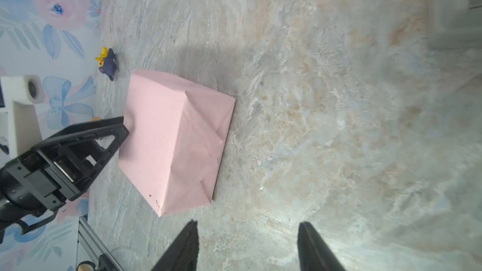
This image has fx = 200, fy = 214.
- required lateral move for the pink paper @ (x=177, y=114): Left.
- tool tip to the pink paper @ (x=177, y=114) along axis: 13 cm.
